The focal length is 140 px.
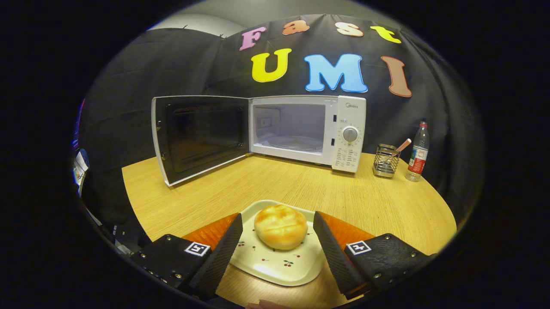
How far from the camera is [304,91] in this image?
2.241ft

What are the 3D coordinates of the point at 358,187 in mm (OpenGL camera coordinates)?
(195, -78, -299)

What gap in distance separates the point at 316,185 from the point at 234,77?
1013 mm

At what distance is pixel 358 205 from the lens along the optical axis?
0.783ft

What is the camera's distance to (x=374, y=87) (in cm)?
48.8

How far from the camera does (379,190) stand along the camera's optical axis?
0.274 metres

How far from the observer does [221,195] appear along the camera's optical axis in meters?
0.286

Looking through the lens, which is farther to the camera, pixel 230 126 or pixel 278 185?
pixel 230 126

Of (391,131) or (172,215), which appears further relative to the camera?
(391,131)

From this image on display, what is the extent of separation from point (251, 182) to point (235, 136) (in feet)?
0.639

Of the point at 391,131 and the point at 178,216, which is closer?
the point at 178,216

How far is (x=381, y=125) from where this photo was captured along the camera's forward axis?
54.3 cm

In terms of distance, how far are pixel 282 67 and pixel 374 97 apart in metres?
0.562

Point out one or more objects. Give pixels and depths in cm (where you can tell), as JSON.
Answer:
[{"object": "bread bun", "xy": [281, 225], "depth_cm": 14.3}, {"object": "cherry-print plate", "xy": [275, 267]}, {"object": "wooden table", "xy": [365, 201], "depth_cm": 24.7}, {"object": "white microwave", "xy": [307, 129], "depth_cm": 61.8}, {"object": "plastic bottle", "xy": [419, 151]}, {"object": "wire holder", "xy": [385, 161]}]

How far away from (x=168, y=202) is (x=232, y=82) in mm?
993

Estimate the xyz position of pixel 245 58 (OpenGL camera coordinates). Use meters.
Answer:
(-0.245, 0.865, -0.751)

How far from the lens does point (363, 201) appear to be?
250 mm

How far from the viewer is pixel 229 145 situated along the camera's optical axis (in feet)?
1.411
